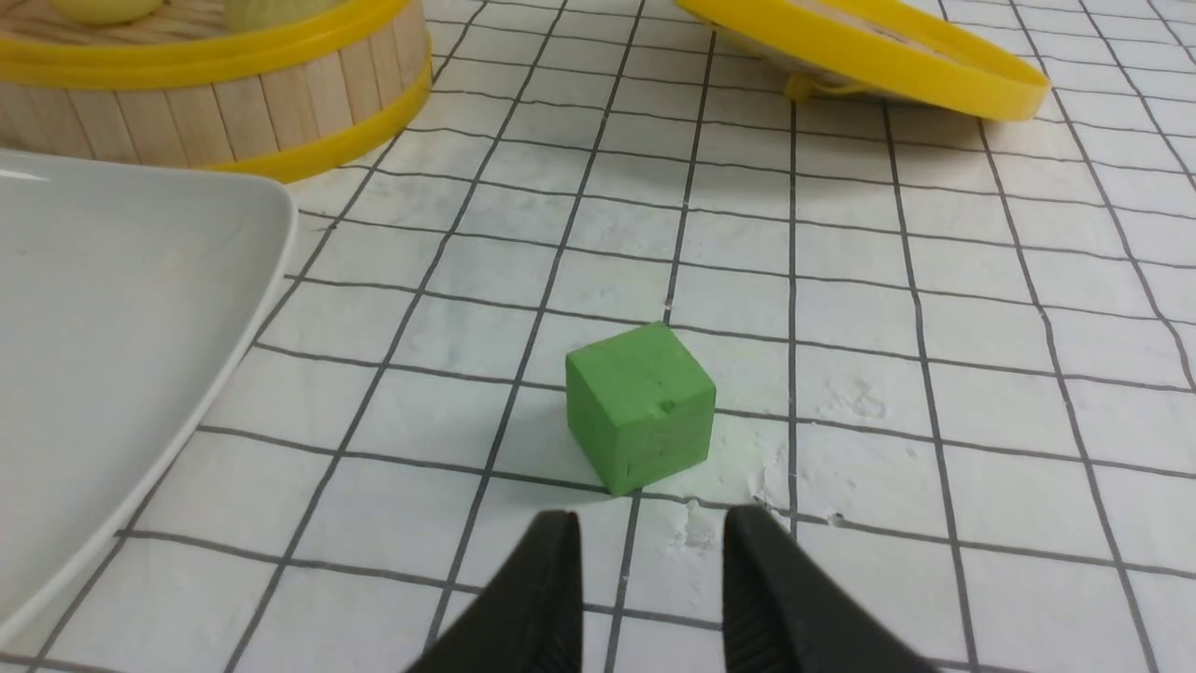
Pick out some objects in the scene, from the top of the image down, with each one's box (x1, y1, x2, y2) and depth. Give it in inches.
1. wooden steamer basket: [0, 0, 431, 181], 13.1 in
2. yellow round lid: [677, 0, 1050, 121], 13.3 in
3. white plastic tray: [0, 150, 296, 645], 12.3 in
4. green cube: [565, 322, 716, 495], 9.5 in

